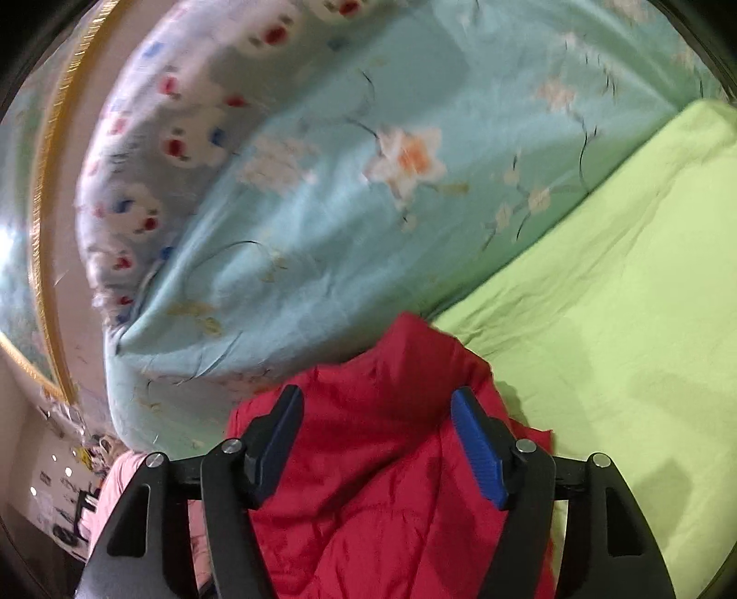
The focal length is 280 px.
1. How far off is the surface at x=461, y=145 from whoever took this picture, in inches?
about 7.9 inches
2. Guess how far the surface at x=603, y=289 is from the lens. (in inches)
about 7.3 inches
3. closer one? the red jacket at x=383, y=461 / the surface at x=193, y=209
the red jacket at x=383, y=461
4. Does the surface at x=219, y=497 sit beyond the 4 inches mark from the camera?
no
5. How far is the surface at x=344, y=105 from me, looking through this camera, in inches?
about 7.7 inches
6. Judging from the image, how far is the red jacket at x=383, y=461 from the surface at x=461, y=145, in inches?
about 10.6 inches
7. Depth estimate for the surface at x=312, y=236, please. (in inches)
about 9.4 inches
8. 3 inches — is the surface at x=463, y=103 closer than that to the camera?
no
